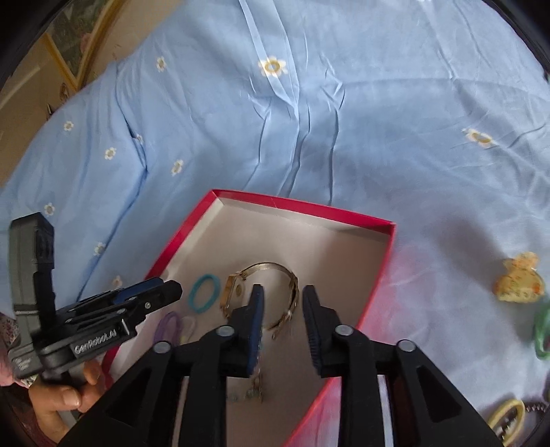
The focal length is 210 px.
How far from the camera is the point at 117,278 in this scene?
0.338 m

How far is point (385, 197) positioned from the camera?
0.566 ft

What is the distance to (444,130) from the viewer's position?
0.172 metres

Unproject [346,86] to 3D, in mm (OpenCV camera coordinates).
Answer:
(102, -229, 252)

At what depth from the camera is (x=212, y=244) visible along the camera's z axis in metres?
0.228

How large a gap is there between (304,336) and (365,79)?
0.339 m

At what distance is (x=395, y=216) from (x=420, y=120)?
15.8 cm

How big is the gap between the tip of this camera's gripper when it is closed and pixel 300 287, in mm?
34

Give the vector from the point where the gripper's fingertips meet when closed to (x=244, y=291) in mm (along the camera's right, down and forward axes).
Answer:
(-31, 10, 45)

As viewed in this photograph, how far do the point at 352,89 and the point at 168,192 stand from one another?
16.12 inches

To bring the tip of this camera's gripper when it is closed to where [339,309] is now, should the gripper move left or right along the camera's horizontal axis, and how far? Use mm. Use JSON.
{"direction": "right", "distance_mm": 40}

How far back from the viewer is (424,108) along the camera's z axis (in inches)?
7.70

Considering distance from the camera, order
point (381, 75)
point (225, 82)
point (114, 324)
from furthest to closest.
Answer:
point (225, 82) > point (381, 75) > point (114, 324)

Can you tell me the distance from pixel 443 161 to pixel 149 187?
0.652 meters

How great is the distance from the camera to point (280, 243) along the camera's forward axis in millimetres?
192

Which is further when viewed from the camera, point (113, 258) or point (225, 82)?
point (113, 258)

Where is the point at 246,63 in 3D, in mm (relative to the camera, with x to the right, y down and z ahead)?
(-57, -303, 275)

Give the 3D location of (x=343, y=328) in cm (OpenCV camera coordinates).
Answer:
(2.6, 3.7, 7.8)

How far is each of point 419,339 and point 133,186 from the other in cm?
74.4

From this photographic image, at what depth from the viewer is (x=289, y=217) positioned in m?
0.199

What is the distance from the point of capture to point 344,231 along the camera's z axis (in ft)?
0.551

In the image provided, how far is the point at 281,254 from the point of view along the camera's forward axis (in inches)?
7.26

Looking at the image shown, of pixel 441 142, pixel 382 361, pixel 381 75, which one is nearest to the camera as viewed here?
pixel 382 361

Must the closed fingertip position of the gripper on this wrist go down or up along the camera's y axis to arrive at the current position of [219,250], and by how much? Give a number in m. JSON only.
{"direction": "up", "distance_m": 0.021}

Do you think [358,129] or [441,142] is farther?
[358,129]

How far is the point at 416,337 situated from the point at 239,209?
21.2 cm

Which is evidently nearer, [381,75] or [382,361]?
[382,361]
